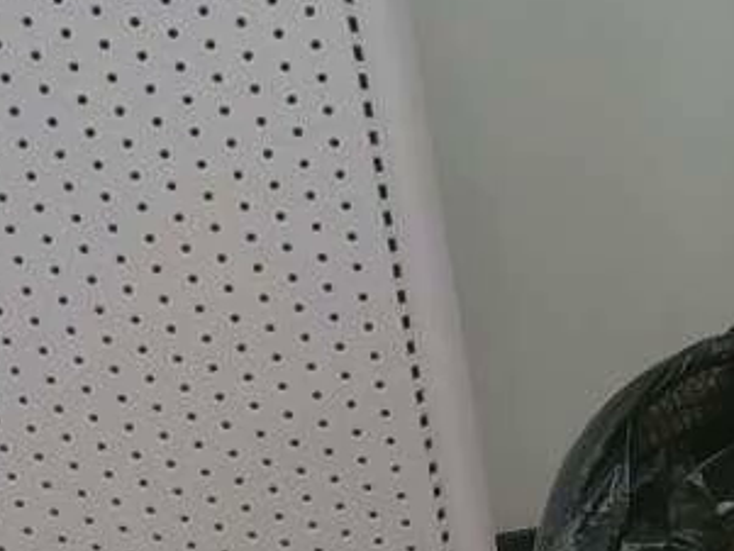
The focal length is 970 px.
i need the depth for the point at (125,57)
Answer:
50.7 cm
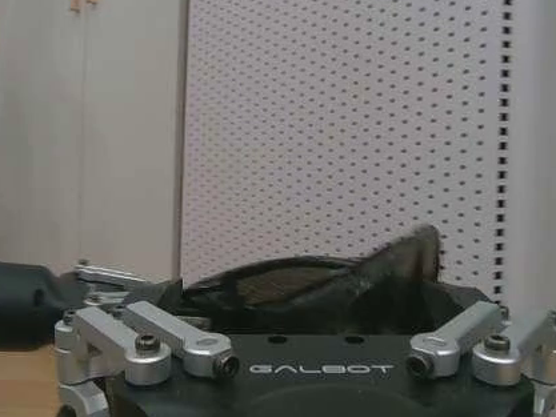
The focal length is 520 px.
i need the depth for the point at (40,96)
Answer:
140.4 cm
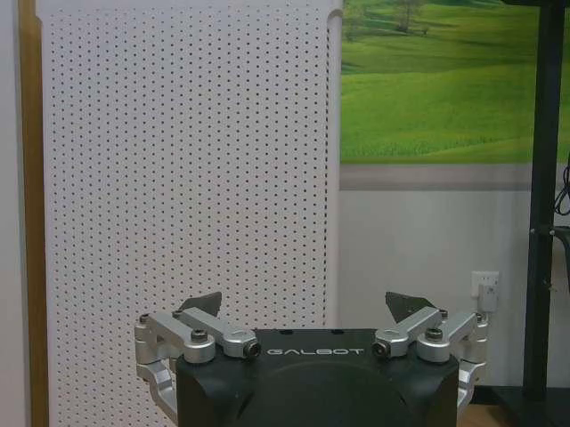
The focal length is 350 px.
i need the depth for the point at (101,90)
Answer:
63.1 cm
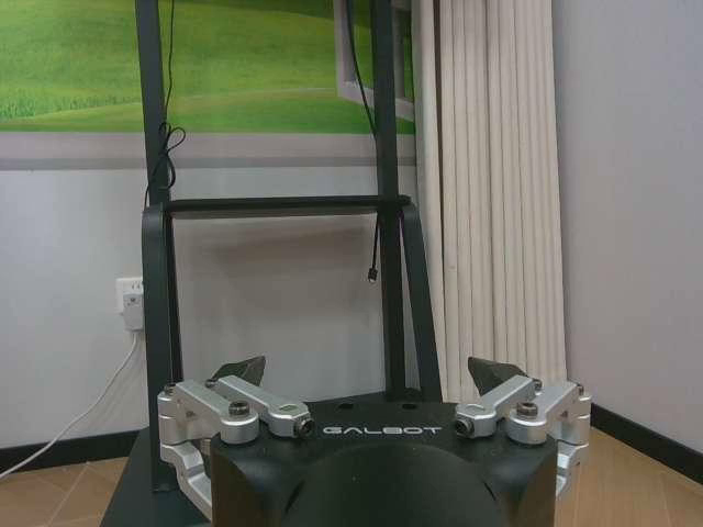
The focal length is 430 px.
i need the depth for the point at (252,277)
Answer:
109.1 cm
